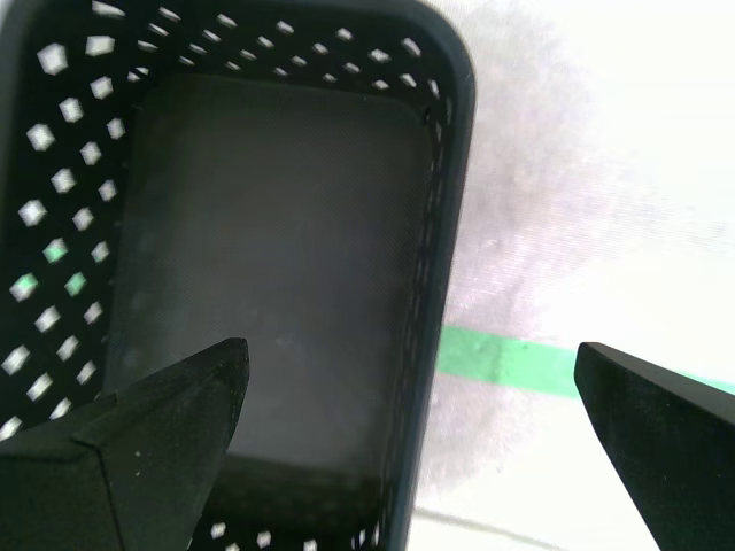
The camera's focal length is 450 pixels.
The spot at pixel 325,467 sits 18.2cm from the camera.
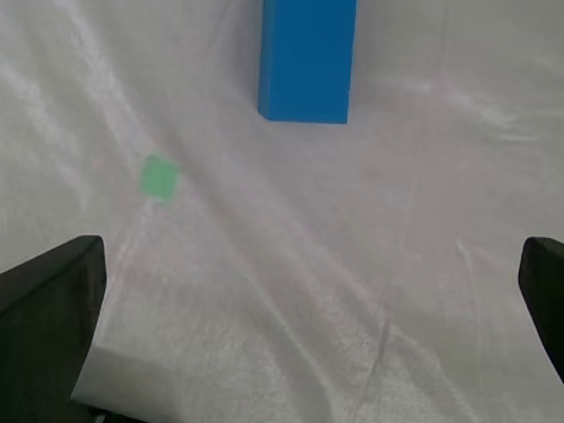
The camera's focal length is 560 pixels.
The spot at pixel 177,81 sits 28.7cm from the camera.
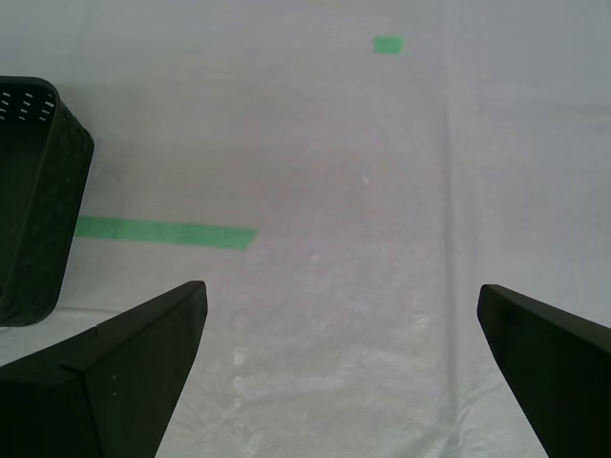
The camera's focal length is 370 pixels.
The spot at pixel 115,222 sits 31.5cm from the camera.
